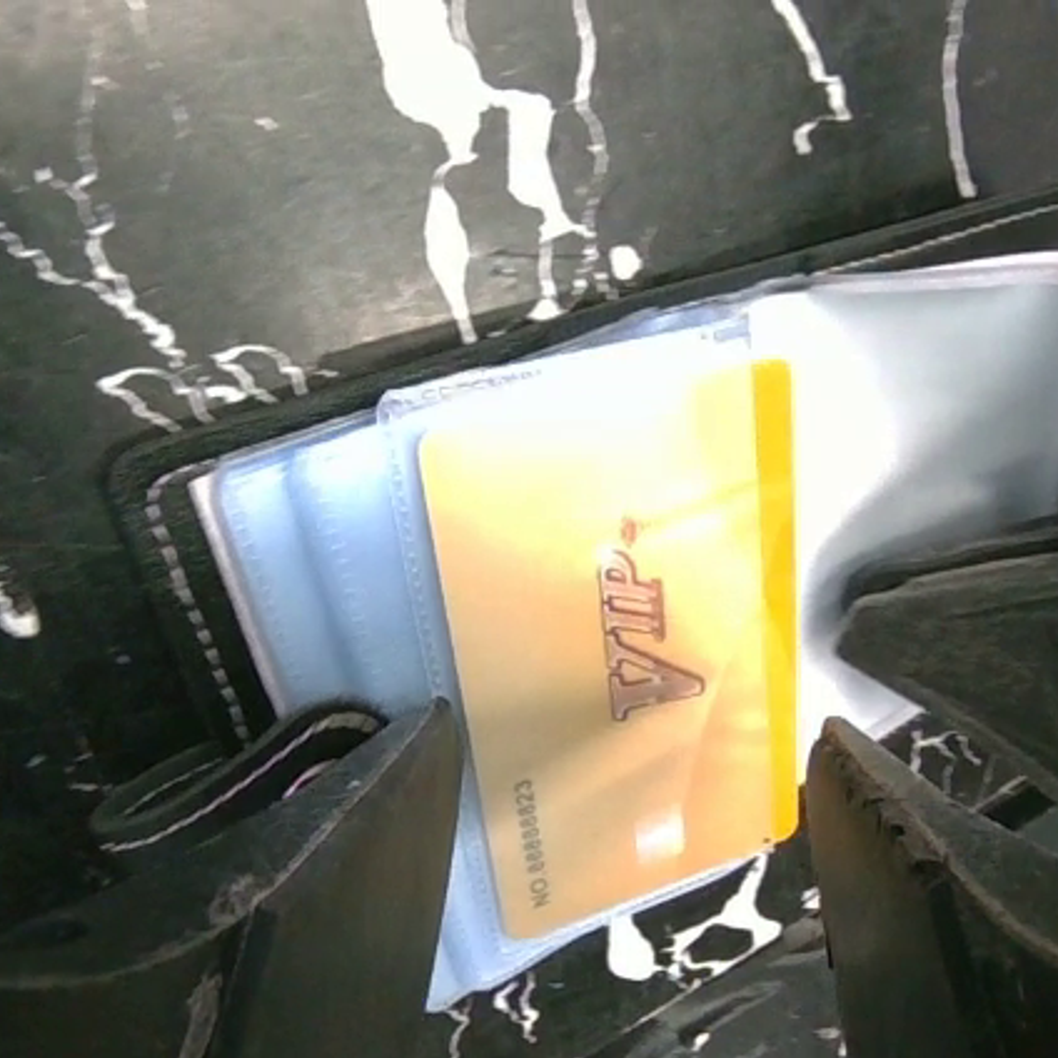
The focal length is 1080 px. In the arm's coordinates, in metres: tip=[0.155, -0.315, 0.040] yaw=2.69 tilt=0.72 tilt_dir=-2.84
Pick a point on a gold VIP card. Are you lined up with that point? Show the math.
Gold VIP card: pixel (615, 650)
Spot straight below the gripper: (583, 704)
Gap right in the image ~ 0.005 m
Gap up in the image ~ 0.007 m
Image right, in the arm's axes = (cos(yaw), sin(yaw)) = (cos(2.69), sin(2.69)) = (-0.900, 0.436)
Image up, in the arm's axes = (-sin(yaw), cos(yaw)) = (-0.436, -0.900)
Move = gap right * image right + gap up * image up = 0.005 * (-0.900, 0.436) + 0.007 * (-0.436, -0.900) = (-0.008, -0.004) m
Goal = tip + move = (0.155, -0.315) + (-0.008, -0.004) = (0.147, -0.319) m
Length of the move = sqrt((-0.008)**2 + (-0.004)**2) = 0.009 m
Lined up (within 0.02 m)? 0.009 < 0.02, so yes
